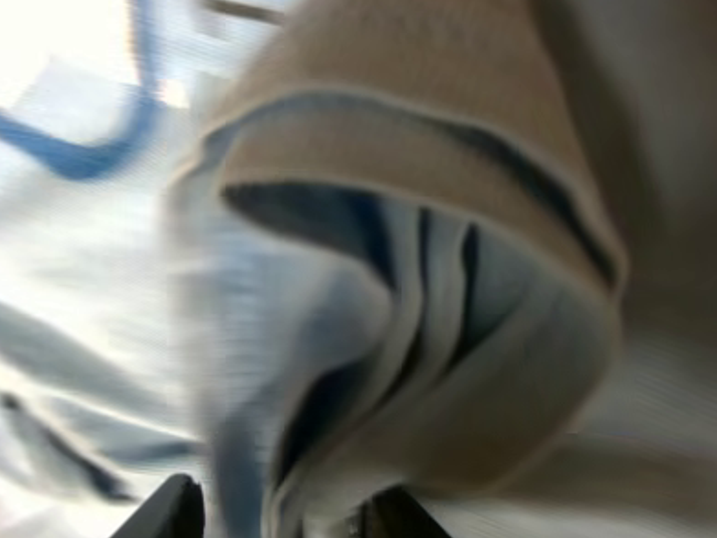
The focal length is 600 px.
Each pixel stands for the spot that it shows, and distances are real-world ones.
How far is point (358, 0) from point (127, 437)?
117mm

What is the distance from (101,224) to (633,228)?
0.101m

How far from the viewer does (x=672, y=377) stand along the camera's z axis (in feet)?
0.297

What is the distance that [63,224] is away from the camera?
12.9 cm

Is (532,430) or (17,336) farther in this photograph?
(17,336)

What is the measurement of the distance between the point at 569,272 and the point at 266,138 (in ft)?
0.142

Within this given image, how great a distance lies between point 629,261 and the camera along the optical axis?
0.083 m

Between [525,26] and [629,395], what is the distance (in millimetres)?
54

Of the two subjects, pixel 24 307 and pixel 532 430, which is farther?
pixel 24 307

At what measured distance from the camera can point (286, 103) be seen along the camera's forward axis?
8.1 centimetres

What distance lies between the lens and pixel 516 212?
0.251ft

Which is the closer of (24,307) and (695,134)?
(695,134)

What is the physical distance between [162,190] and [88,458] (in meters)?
0.086

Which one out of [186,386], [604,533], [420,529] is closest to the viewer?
[420,529]

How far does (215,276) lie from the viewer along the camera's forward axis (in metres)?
0.107

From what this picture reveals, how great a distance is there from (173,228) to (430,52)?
0.064 meters

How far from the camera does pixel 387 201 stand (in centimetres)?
8.1

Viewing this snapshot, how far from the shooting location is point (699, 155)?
79 millimetres

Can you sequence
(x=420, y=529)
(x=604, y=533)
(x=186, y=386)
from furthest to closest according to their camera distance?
1. (x=186, y=386)
2. (x=604, y=533)
3. (x=420, y=529)

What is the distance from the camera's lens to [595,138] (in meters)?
0.078

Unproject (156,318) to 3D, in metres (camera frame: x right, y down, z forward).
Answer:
(-0.045, 0.011, 0.129)

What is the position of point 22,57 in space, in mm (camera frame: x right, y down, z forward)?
(-69, -43, 115)

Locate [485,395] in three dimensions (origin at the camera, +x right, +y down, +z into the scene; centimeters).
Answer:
(1.8, 1.9, 8.9)
